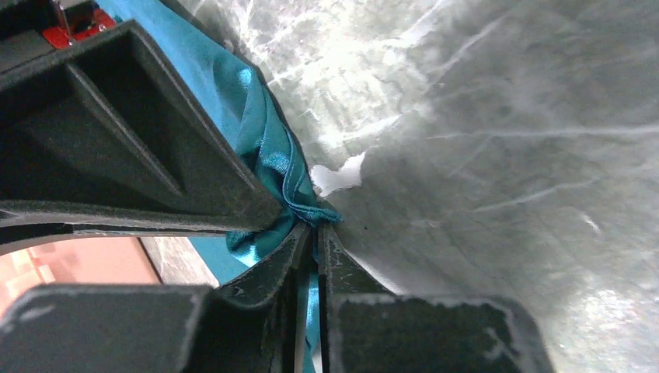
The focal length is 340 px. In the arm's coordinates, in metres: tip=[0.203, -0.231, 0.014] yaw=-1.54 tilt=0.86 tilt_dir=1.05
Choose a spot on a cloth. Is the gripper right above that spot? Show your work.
Cloth: at (221, 79)
Spot straight below the gripper: (324, 222)
Offset right in the image ≈ -0.061 m
Offset up in the image ≈ 0.056 m
Image right, in the arm's axes = (cos(yaw), sin(yaw)) = (cos(-1.54), sin(-1.54)) = (0.031, -1.000)
Image up, in the arm's axes = (-sin(yaw), cos(yaw)) = (1.000, 0.031)
Move = offset right × image right + offset up × image up = -0.061 × (0.031, -1.000) + 0.056 × (1.000, 0.031) = (0.054, 0.063) m
New position = tip + move = (0.203, -0.231) + (0.054, 0.063) = (0.257, -0.168) m
Distance to move = √(0.054² + 0.063²) = 0.083 m
Lined up (within 0.02 m)? 0.083 ≥ 0.02, so no
